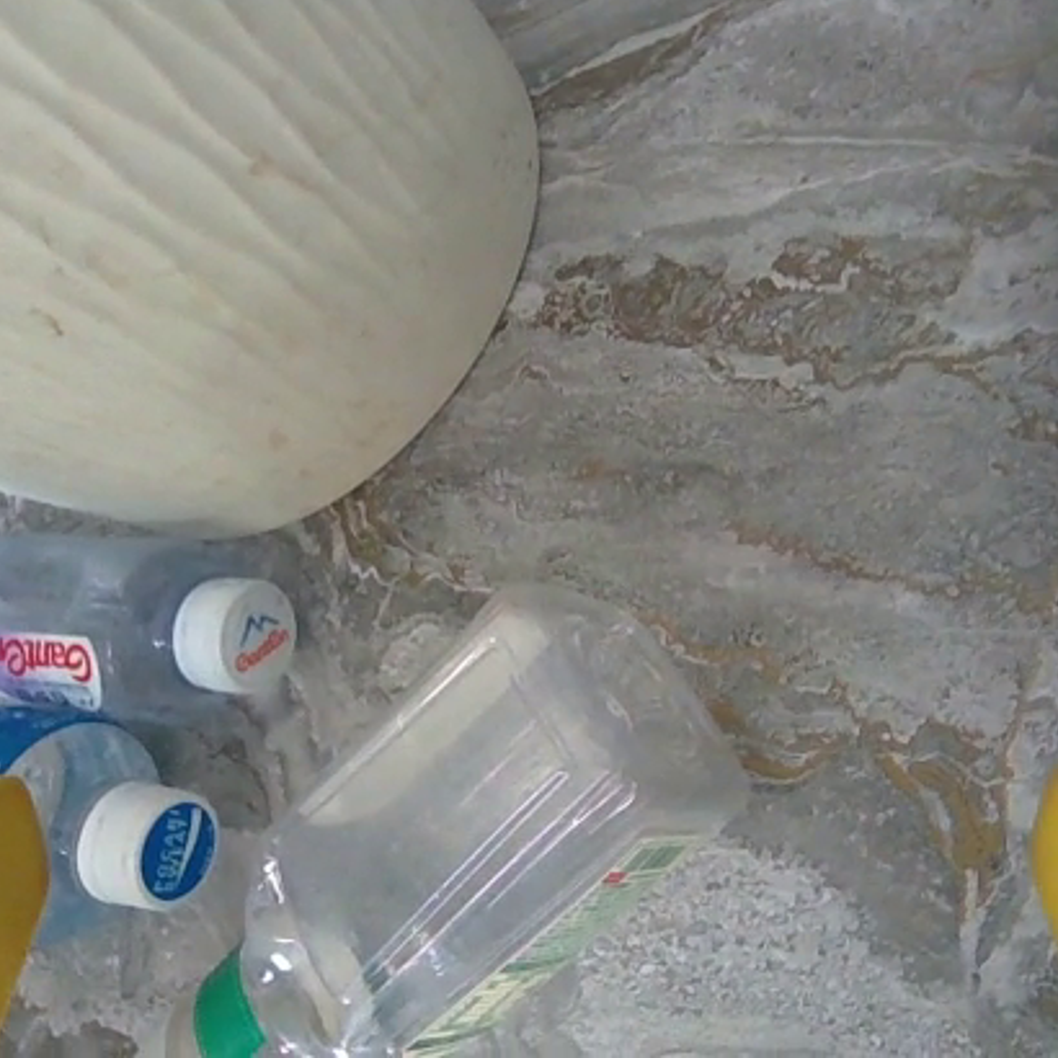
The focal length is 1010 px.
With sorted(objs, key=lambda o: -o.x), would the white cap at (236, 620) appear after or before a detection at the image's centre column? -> after
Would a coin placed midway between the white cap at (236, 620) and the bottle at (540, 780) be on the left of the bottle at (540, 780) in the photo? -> yes
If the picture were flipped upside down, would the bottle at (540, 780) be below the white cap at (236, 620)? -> no
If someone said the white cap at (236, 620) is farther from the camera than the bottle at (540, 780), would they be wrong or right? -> right
